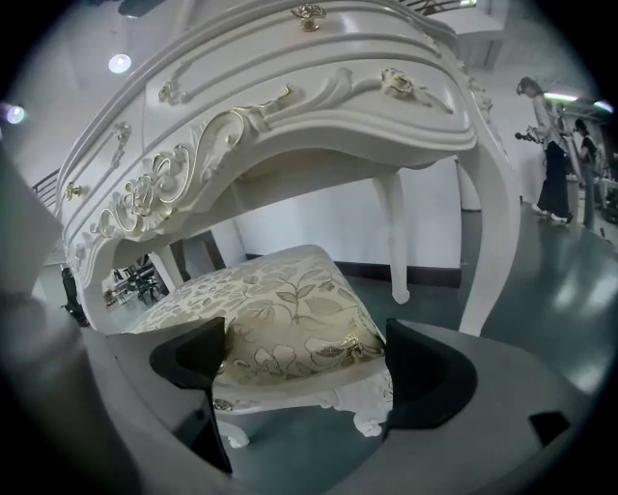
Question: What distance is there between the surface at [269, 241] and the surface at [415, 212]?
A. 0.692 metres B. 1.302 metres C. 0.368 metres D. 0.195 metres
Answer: B

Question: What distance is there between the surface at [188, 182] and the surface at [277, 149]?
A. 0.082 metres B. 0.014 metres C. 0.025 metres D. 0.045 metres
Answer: A

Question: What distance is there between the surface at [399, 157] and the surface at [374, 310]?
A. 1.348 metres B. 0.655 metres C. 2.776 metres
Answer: B

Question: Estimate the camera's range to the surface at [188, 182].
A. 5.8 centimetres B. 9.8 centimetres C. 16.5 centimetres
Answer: B

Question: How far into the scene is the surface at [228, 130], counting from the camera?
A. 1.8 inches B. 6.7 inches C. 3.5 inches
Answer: C

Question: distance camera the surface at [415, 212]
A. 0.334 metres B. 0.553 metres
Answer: B

